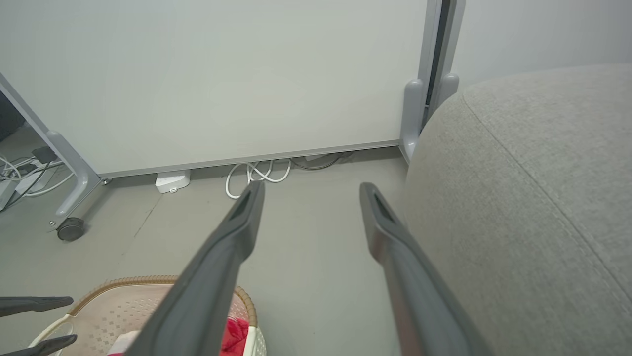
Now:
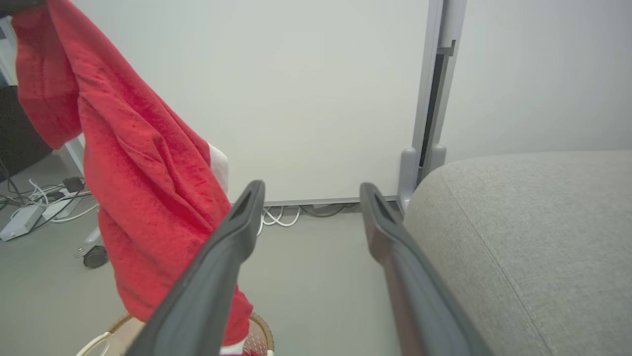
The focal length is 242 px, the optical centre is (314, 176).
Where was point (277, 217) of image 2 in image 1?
[266, 173]
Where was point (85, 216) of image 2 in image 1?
[60, 187]
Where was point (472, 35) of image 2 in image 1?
out of view
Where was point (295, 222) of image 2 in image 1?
[286, 177]
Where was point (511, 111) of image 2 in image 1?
[539, 27]
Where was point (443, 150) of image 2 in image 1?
[455, 79]
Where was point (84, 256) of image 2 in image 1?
[57, 229]
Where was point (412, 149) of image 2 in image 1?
[417, 81]
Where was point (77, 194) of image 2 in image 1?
[48, 164]
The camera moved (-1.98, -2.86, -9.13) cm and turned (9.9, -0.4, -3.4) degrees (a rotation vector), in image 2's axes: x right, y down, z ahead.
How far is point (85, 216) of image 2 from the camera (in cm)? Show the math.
In image 1: (60, 187)
Lens distortion: too large to triangulate
Estimated depth: about 92.0 cm
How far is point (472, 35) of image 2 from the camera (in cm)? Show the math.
In image 1: out of view, so can't triangulate
Estimated depth: about 51.4 cm
